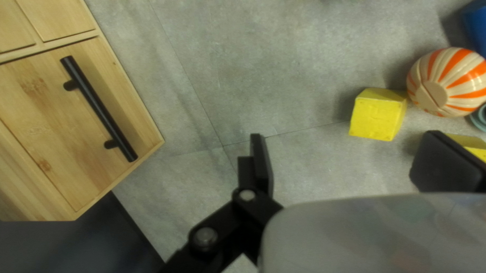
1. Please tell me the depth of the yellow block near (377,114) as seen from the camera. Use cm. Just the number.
24
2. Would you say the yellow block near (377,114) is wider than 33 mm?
Yes.
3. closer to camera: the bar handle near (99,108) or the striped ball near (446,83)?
striped ball
